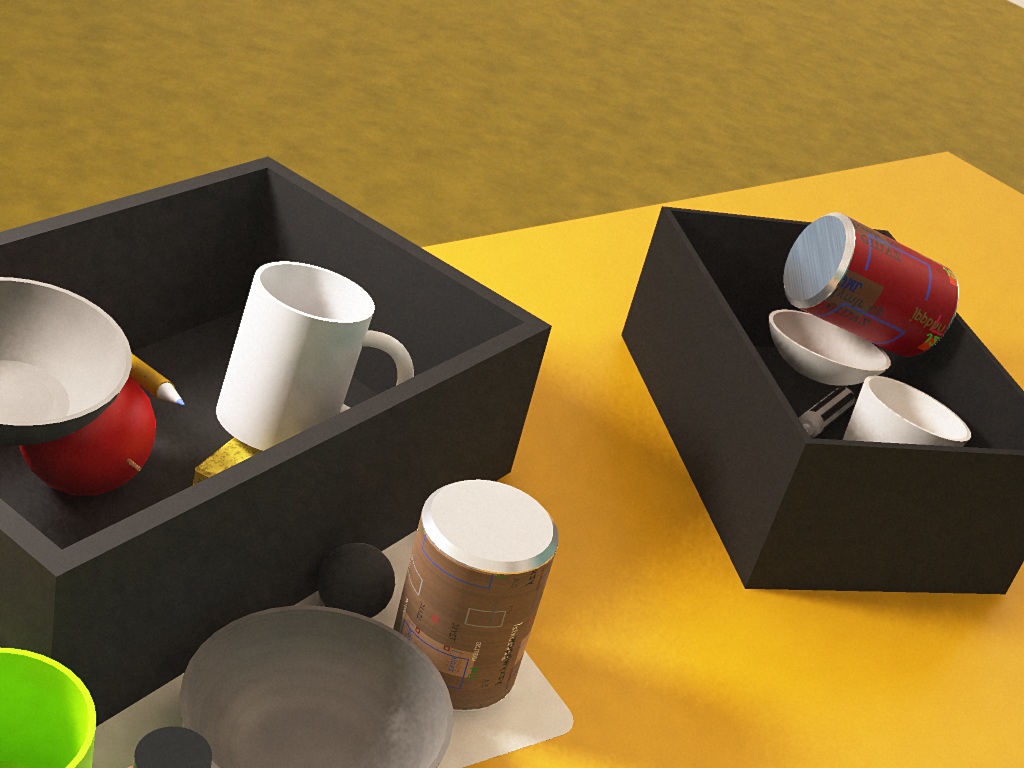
Question: Where along the depth axis is the bowl at column 827, row 346, counting from the camera?
A) 107.4 cm
B) 72.2 cm
C) 160.0 cm
Answer: A)

Question: Estimate depth: the mug at column 298, row 353.
A) 81.3 cm
B) 249.2 cm
C) 142.4 cm
Answer: A)

Question: The surface at column 579, row 455 is how far from the camera?
A) 100.5 cm
B) 152.9 cm
C) 43.5 cm
D) 66.1 cm
Answer: A)

Question: Which is closer to the camera if you compare the can at column 477, row 586 and the screwdriver at column 827, row 411?
A) the screwdriver
B) the can
Answer: B)

